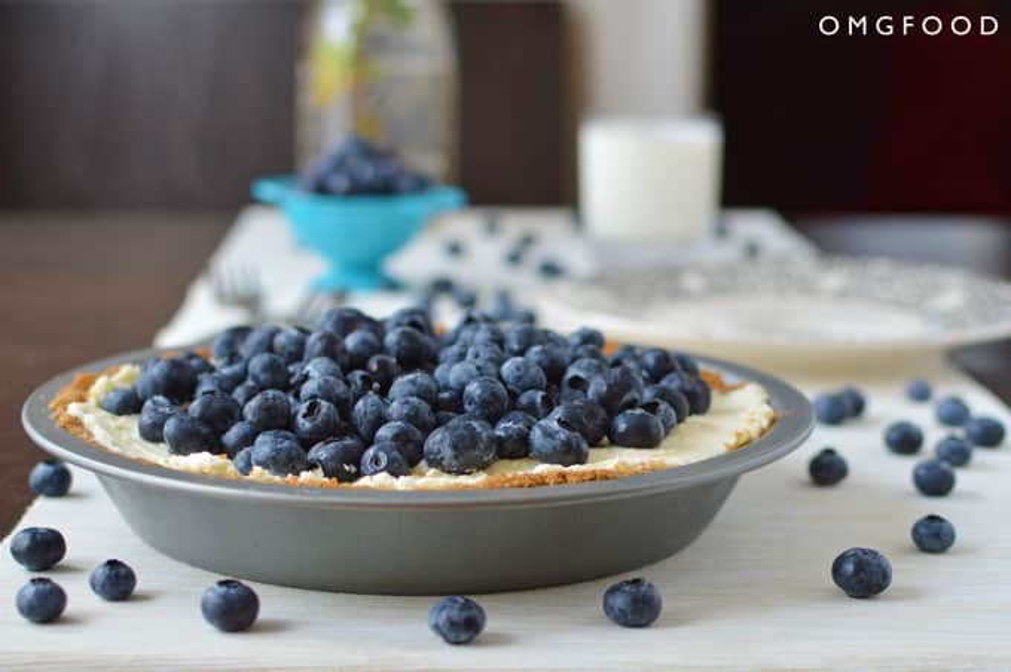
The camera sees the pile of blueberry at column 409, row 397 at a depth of 74.1cm.
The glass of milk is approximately 7.6cm in width.
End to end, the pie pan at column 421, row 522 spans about 22.4cm.
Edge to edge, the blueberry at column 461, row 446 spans 2.1cm.
